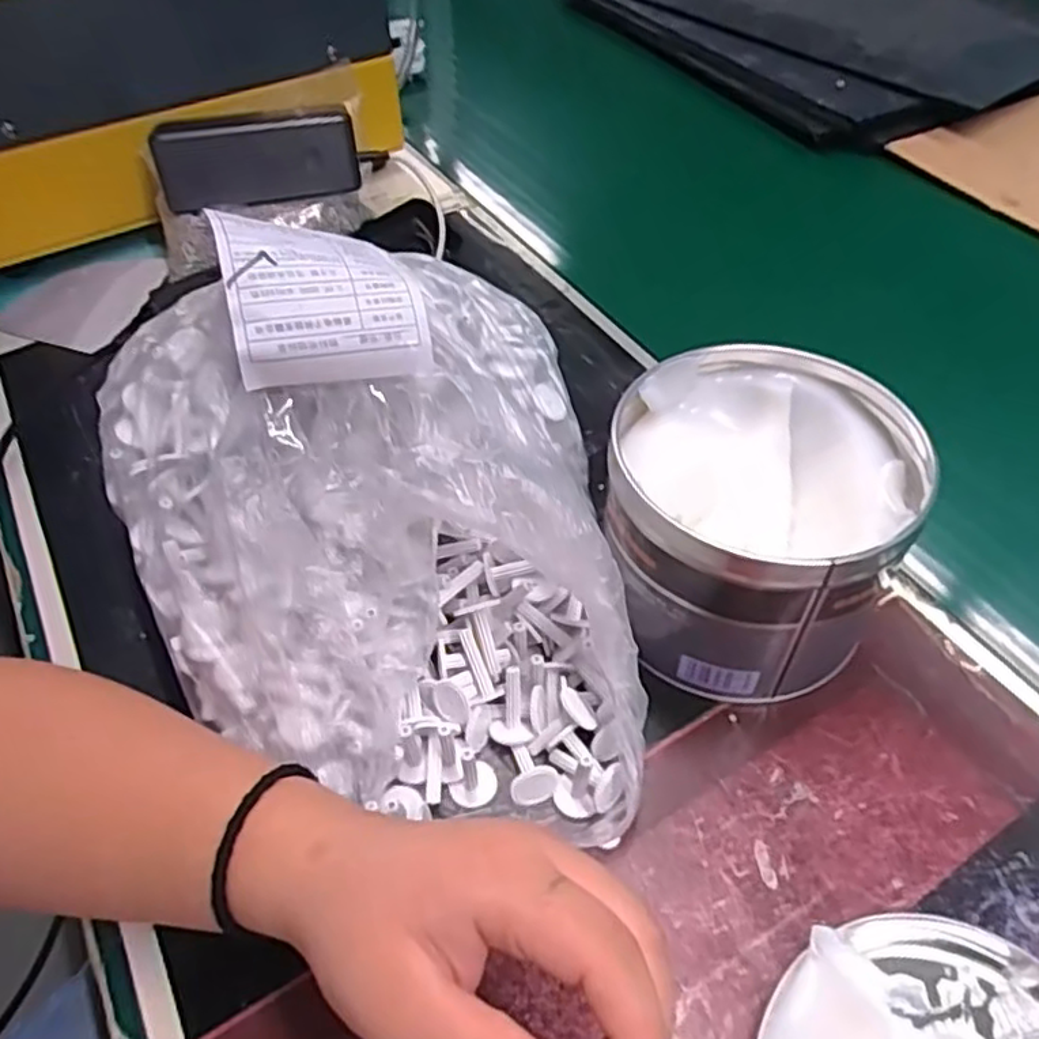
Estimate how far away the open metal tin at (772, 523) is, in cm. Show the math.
Endpoints: (770, 344), (770, 703)
Actual size ≈ 16.3 cm
Size in the image = 703 - 344 = 359 px
Focal length ≈ 800 px
Distance = focal length · actual size / size in the image = 800 · 16.3 / 359 = 36.3 cm
